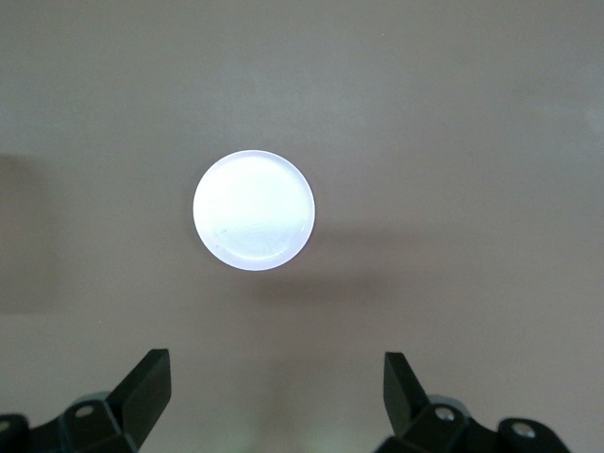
What's the camera depth reading for pixel <114, 212>? Answer in a sentence. Answer: The depth is 57.2 centimetres.
What's the camera depth reading for pixel <483, 295>? Answer in a sentence. Answer: The depth is 59.5 centimetres.
What's the camera depth reading for pixel <533, 296>? Answer in a sentence. Answer: The depth is 59.4 centimetres.
What's the camera depth reading for pixel <300, 214>? Answer in a sentence. Answer: The depth is 56.4 centimetres.
What's the camera depth reading for pixel <429, 55>? Answer in a sentence. Answer: The depth is 53.5 centimetres.
What's the camera depth reading for pixel <564, 69>? Answer in a sentence. Answer: The depth is 53.8 centimetres.
Distance of pixel <149, 323> from camera < 100 centimetres? True or false? Answer: true
